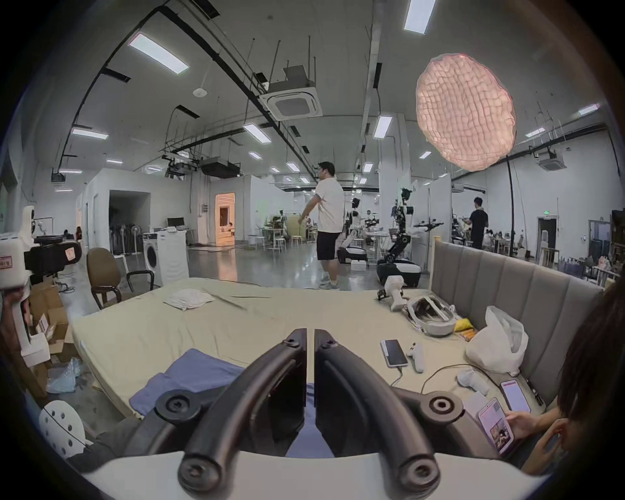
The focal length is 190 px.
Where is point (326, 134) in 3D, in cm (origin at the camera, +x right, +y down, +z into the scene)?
(60.2, -499.7, 699.3)

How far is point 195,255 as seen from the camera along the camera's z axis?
5.075 m

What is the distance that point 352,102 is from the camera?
4713 millimetres

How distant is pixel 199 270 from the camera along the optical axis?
11.564 feet

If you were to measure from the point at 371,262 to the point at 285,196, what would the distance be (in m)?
5.255

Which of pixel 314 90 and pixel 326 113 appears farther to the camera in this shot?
pixel 326 113

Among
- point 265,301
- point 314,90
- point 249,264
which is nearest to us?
point 265,301

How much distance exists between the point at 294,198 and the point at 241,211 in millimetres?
2432

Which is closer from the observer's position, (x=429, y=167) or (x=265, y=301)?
(x=265, y=301)

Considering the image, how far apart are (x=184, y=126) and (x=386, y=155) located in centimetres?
786.1

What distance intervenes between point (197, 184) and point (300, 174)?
457.2 cm

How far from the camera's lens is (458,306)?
746 millimetres

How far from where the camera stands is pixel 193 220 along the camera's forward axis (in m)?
6.772

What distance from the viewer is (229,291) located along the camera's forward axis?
45.00 inches

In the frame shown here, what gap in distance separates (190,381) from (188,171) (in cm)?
843.4

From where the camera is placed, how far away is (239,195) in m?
7.131

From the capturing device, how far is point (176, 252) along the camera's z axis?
2391mm

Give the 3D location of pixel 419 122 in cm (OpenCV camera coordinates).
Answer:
(86.2, -102.8, 109.2)

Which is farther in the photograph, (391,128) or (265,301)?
(391,128)

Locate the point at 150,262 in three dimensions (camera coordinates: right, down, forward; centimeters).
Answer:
(-257.5, 18.7, 219.9)

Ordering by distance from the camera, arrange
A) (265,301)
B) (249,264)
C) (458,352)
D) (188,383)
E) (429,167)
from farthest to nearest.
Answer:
(429,167) → (249,264) → (265,301) → (458,352) → (188,383)

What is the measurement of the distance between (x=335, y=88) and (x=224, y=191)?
5873 mm

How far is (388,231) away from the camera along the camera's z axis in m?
3.865
